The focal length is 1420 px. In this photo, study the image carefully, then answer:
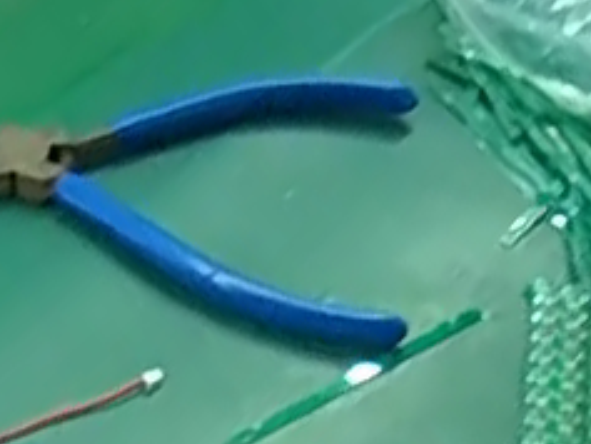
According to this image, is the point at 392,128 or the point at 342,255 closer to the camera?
the point at 342,255

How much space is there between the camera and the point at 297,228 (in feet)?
1.406

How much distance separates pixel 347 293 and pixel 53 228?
8.8 cm

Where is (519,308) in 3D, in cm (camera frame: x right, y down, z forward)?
(6.6, 2.5, 41.4)

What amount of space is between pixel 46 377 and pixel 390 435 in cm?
10.2

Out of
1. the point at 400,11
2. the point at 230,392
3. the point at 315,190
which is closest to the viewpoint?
the point at 230,392

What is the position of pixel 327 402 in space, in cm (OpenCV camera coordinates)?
(0.9, 4.9, 38.4)

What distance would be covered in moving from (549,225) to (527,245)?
0.041ft

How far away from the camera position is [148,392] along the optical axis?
15.27 inches

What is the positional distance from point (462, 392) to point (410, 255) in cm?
5.6

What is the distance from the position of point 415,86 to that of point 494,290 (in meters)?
0.099

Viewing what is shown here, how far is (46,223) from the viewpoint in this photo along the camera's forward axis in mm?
424

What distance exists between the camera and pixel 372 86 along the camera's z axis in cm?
46.6

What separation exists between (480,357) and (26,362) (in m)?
0.129

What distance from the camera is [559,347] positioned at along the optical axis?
403 mm

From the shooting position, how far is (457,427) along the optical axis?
37.9 cm

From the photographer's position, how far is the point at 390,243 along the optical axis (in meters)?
0.429

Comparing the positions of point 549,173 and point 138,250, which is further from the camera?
point 549,173

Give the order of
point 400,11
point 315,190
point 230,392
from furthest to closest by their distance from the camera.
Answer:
1. point 400,11
2. point 315,190
3. point 230,392

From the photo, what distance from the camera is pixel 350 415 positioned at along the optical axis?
37.9 cm

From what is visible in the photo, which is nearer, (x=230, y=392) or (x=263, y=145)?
(x=230, y=392)

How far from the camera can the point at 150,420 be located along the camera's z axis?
380 millimetres

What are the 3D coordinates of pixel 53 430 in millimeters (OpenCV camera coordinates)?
(-62, 53, 372)
